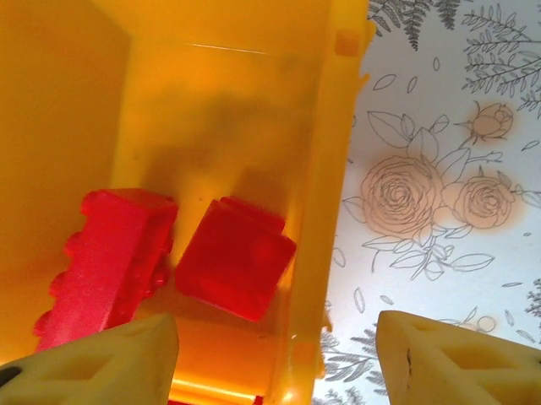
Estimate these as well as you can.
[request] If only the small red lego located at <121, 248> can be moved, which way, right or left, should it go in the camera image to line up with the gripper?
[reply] right
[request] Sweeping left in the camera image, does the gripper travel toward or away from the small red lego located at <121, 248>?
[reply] toward
